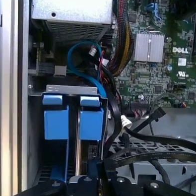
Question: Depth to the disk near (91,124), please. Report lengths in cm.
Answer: 17.2 centimetres

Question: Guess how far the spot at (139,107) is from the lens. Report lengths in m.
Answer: 0.315 metres

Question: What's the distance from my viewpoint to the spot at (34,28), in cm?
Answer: 16.4 centimetres

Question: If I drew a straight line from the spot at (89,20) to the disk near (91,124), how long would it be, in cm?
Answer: 8.6 centimetres

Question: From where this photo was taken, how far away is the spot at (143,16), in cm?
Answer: 30.5 centimetres

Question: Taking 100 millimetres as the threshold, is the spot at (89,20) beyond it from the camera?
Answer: yes

